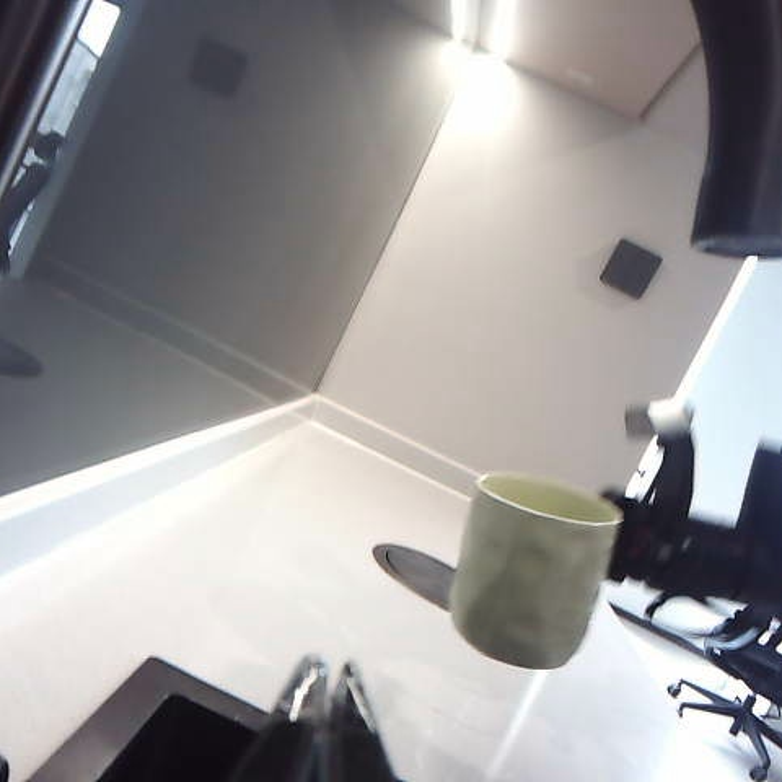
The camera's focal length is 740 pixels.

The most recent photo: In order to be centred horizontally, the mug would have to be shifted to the left.
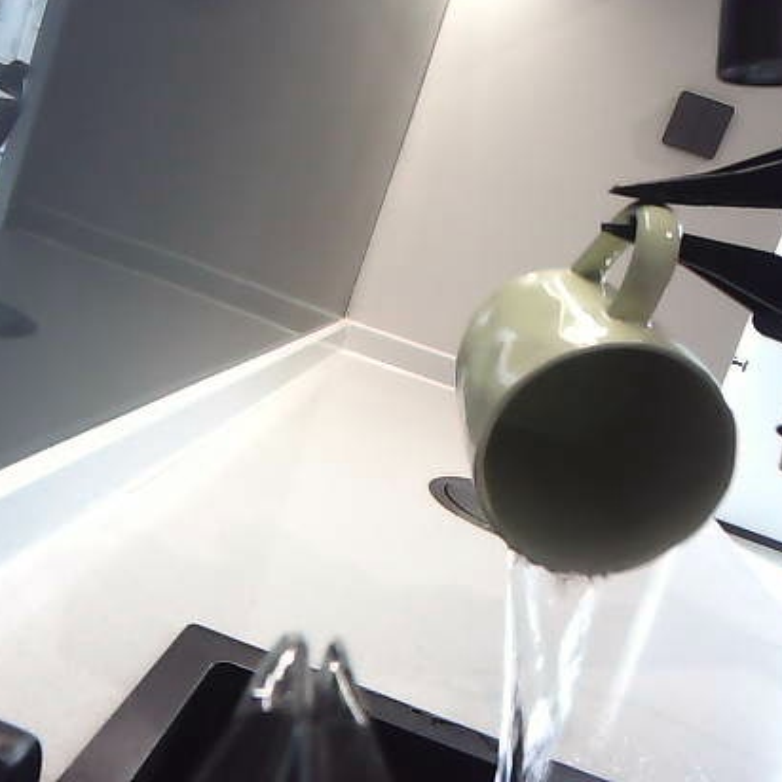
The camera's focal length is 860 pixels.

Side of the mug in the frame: right.
